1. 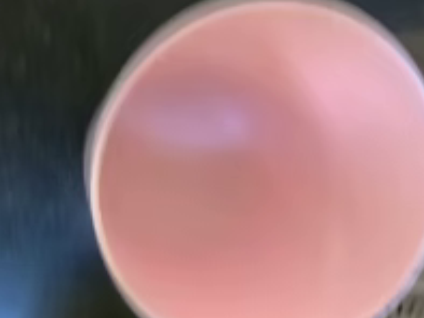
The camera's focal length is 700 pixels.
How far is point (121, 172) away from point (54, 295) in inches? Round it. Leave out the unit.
2
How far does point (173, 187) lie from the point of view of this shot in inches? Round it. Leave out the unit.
9
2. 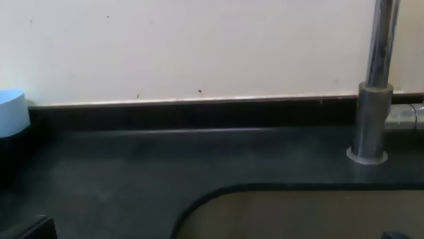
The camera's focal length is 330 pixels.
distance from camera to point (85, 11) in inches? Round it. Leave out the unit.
19
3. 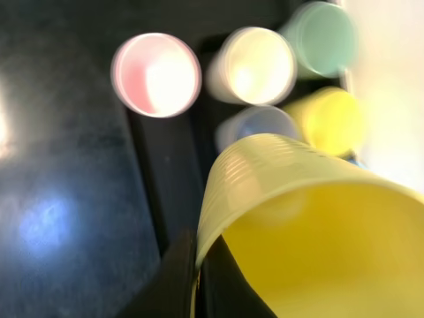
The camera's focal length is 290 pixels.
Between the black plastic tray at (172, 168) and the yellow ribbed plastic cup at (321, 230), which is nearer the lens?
yellow ribbed plastic cup
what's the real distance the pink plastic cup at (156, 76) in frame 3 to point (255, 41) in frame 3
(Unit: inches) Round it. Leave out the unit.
4
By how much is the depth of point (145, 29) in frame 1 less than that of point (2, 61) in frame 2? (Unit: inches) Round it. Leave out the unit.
12
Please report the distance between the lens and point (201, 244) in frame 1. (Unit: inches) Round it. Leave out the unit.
9
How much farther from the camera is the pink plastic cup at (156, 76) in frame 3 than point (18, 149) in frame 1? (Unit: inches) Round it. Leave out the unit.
2
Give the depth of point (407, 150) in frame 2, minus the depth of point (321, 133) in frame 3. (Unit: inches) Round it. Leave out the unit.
4
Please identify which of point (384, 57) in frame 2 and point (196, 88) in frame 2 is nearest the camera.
point (384, 57) in frame 2
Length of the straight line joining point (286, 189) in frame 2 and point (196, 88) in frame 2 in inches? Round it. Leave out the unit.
8
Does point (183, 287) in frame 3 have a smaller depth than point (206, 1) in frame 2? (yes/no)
Yes.
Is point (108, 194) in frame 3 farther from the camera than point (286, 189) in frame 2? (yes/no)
No.
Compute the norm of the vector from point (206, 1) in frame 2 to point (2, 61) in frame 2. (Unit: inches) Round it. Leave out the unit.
13
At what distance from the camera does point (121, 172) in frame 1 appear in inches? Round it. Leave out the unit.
9
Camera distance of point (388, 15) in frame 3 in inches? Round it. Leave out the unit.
12
